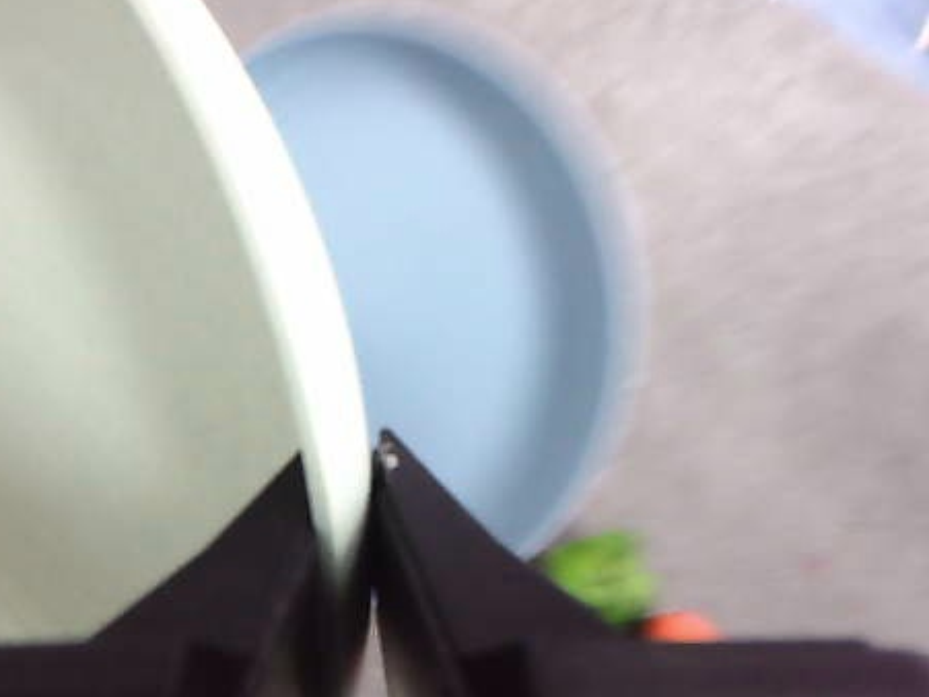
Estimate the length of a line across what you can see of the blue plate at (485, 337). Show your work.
Physical size ≈ 17.8 cm
Edge pixels: (390, 11), (564, 525)
Size in the image = √((564 − 390)² + (525 − 11)²) = 543 px
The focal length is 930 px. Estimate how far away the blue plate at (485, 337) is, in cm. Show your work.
Depth = focal length × physical size ÷ size in the image = 930 × 17.8 ÷ 543 = 30.5 cm
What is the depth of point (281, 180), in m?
0.101
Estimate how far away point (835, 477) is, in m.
0.451
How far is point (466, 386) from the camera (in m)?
0.320
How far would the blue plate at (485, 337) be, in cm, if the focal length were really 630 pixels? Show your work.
Depth = focal length × physical size ÷ size in the image = 630 × 17.8 ÷ 543 = 20.7 cm
